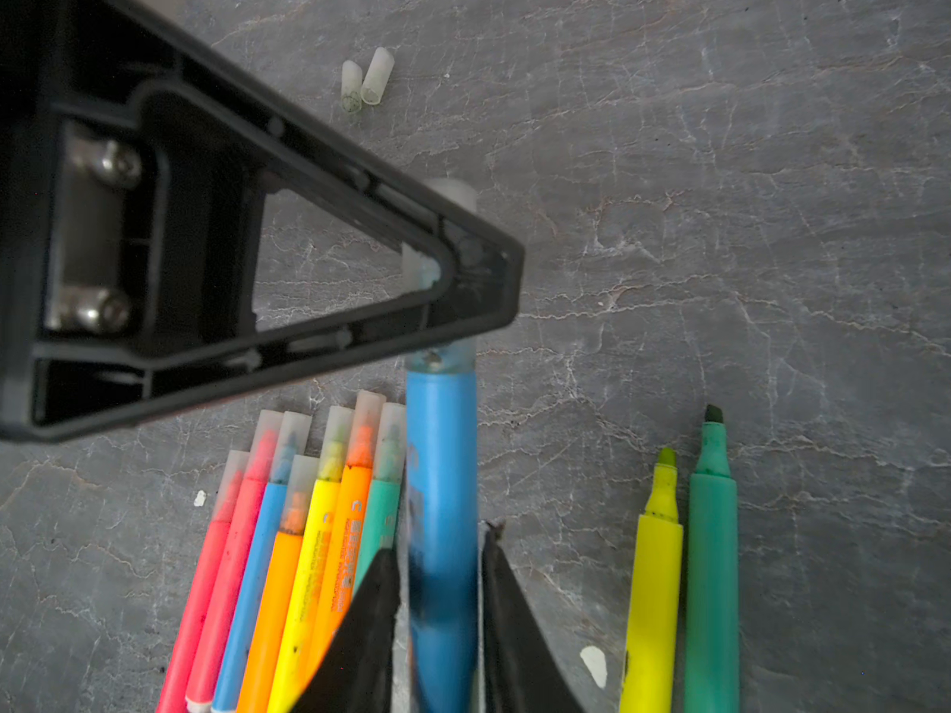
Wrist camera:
Q: lateral offset of the translucent pen cap near (303, 473) from the end effector's fingertips.
(a) left 65mm
(b) right 65mm
Answer:
a
Exercise: find the lateral displacement from the fingertips to the blue pen near (295, 422).
(a) left 74mm
(b) right 74mm
Answer:
a
Shift needed to aim at the yellow pen near (652, 625), excluding any forward motion?
(a) left 78mm and down 61mm
(b) right 78mm and up 61mm
(c) right 78mm and down 61mm
(d) left 78mm and up 61mm
Answer:
c
gripper to the green pen near (711, 568): go left or go right?
(a) right
(b) left
Answer:
a
How far away does the green pen near (711, 568) sit from the point where this was shot?
(a) 218mm
(b) 142mm
Answer:
b
